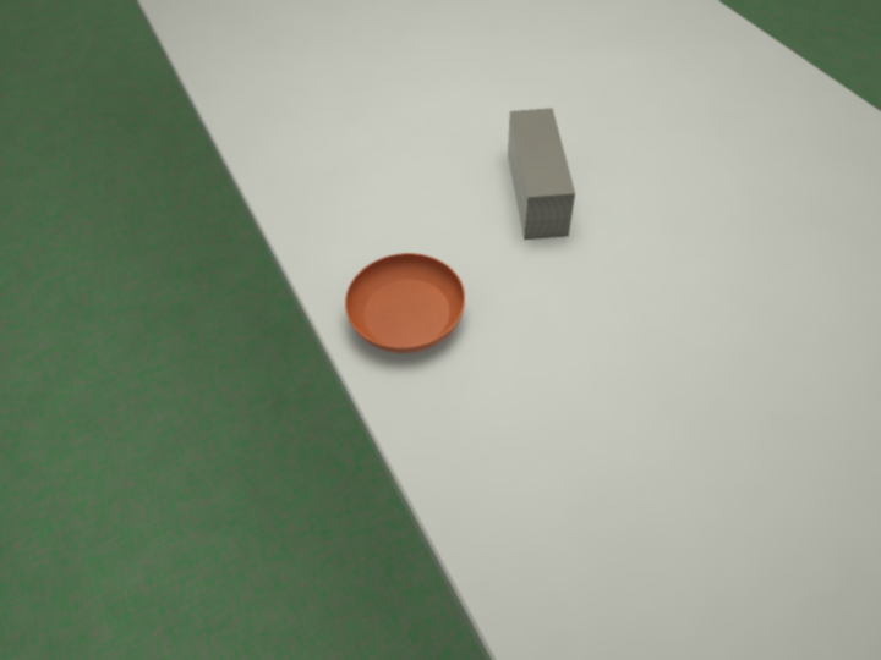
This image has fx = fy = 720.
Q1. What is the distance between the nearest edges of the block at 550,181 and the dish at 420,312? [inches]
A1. About 3.0in.

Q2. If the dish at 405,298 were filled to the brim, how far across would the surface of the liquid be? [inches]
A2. About 3.5in.

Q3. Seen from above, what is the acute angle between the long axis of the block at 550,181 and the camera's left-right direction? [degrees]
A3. About 86°.

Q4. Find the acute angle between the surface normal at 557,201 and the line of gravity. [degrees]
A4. About 88°.

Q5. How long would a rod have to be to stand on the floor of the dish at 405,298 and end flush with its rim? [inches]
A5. About 0.7in.

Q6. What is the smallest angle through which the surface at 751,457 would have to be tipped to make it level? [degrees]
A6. About 0°.

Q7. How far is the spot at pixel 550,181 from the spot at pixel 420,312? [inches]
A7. About 5.7in.

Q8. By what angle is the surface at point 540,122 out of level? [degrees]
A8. About 0°.

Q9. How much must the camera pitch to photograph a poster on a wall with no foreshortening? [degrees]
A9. About 54°.

